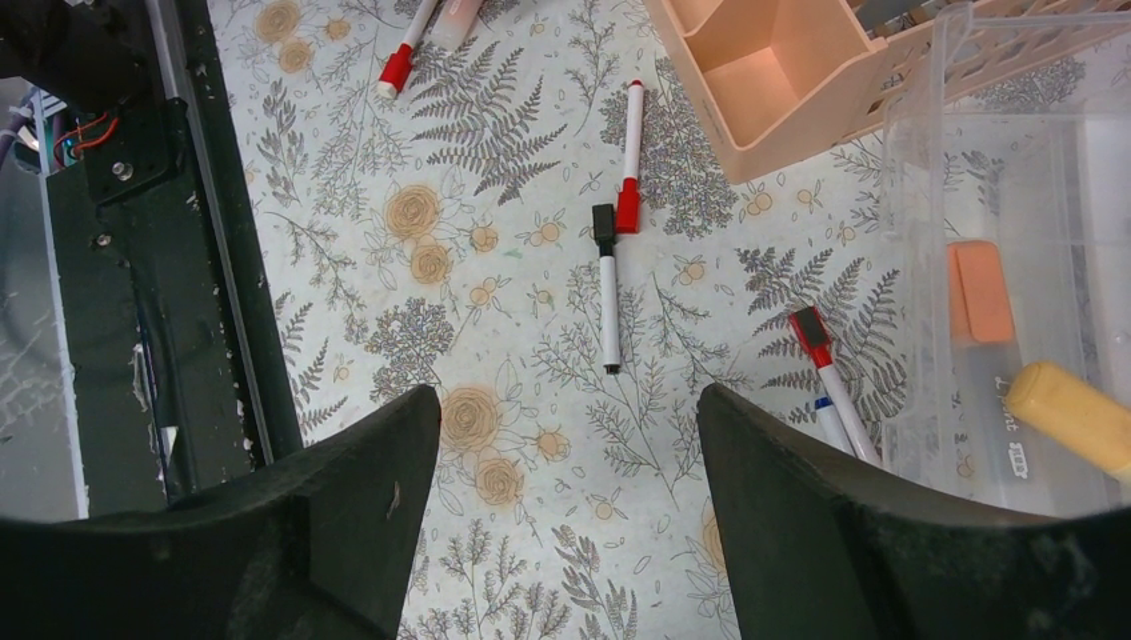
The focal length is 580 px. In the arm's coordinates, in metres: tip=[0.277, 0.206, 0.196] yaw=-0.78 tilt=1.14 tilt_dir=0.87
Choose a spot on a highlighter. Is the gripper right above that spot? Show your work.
Highlighter: at (1054, 400)
Where the gripper would land: (631, 443)
Offset right in the picture ≈ 0.161 m
Offset up in the picture ≈ 0.005 m
Picture right, in the arm's axes = (cos(yaw), sin(yaw)) = (cos(-0.78), sin(-0.78)) = (0.711, -0.703)
Picture up, in the arm's axes = (-sin(yaw), cos(yaw)) = (0.703, 0.711)
Move = offset right * picture right + offset up * picture up = 0.161 * (0.711, -0.703) + 0.005 * (0.703, 0.711) = (0.118, -0.110) m
New position = tip + move = (0.277, 0.206) + (0.118, -0.110) = (0.395, 0.096) m
Length of the move = sqrt(0.118^2 + (-0.110)^2) = 0.161 m
Lined up (within 0.02 m)? 0.161 >= 0.02, so no
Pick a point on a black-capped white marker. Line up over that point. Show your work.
Black-capped white marker: at (602, 212)
Where the gripper would land: (631, 443)
Offset right in the picture ≈ -0.012 m
Offset up in the picture ≈ 0.139 m
Picture right, in the arm's axes = (cos(yaw), sin(yaw)) = (cos(-0.78), sin(-0.78)) = (0.711, -0.703)
Picture up, in the arm's axes = (-sin(yaw), cos(yaw)) = (0.703, 0.711)
Move = offset right * picture right + offset up * picture up = -0.012 * (0.711, -0.703) + 0.139 * (0.703, 0.711) = (0.089, 0.107) m
New position = tip + move = (0.277, 0.206) + (0.089, 0.107) = (0.366, 0.313) m
Length of the move = sqrt(0.089^2 + 0.107^2) = 0.139 m
Already lined up (within 0.02 m)? 0.139 >= 0.02, so no
